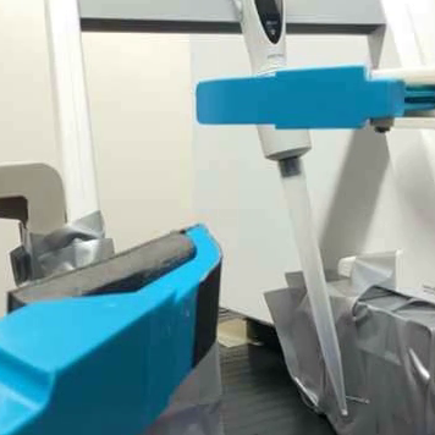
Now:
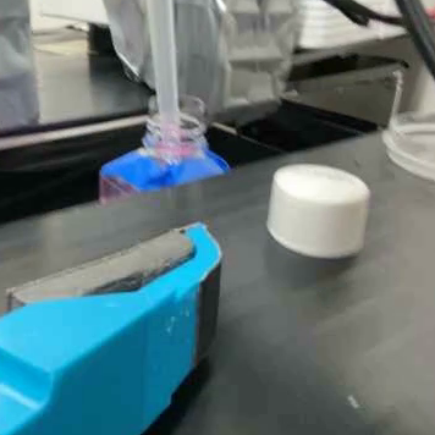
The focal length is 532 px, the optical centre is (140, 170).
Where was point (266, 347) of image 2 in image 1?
out of view
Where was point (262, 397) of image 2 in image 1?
out of view
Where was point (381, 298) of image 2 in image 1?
out of view
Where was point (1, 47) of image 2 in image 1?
out of view
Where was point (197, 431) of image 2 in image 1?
out of view
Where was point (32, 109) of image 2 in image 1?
out of view
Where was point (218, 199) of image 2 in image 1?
out of view
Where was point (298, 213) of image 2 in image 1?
out of view
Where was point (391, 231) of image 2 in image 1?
out of view
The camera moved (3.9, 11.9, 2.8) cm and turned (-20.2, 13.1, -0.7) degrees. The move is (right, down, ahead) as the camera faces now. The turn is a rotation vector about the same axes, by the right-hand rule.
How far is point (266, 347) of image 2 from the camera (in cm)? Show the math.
Match in image 1: out of view, so can't triangulate
Depth ≈ 17.2 cm
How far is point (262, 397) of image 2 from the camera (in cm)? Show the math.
Match in image 1: out of view, so can't triangulate
Depth ≈ 15.3 cm
